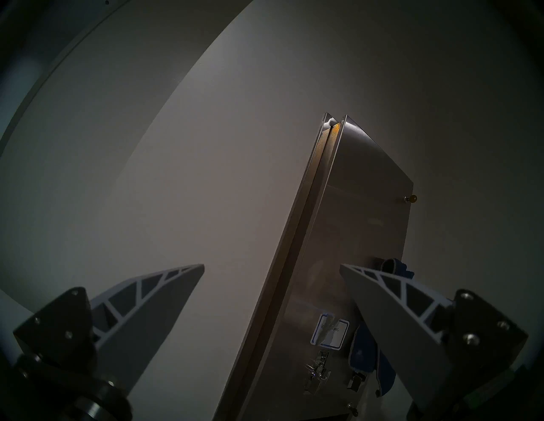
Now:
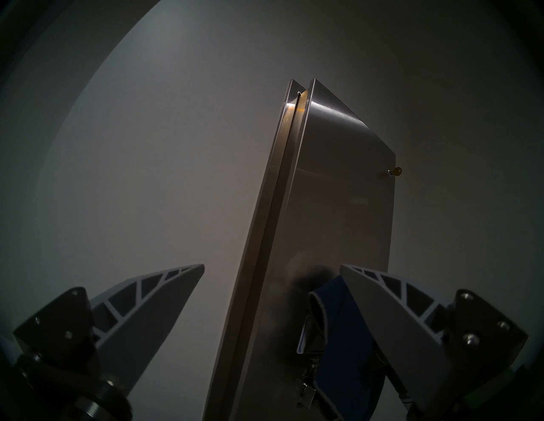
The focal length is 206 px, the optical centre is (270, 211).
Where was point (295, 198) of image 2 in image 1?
[322, 213]
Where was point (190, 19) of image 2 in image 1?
[247, 52]
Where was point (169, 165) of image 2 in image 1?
[226, 176]
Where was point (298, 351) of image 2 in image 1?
[312, 342]
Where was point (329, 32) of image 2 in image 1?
[363, 65]
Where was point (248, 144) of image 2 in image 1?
[286, 165]
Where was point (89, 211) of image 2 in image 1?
[161, 205]
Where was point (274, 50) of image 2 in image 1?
[314, 84]
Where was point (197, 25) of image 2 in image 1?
[253, 58]
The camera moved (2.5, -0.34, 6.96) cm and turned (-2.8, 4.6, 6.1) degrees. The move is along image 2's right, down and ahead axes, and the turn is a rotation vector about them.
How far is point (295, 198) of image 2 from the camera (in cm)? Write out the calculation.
In image 1: (322, 213)
Lens distortion: small
Without the rotation = (322, 213) rotated by (2.8, -4.6, -6.1) degrees = (304, 198)
Shift in x = 304 - 295 = 9 px, too small to triangulate
Depth by eye ~ 30.5 cm
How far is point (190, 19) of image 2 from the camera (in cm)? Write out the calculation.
In image 1: (247, 52)
Lens distortion: too large to triangulate
Depth by eye ~ 28.9 cm
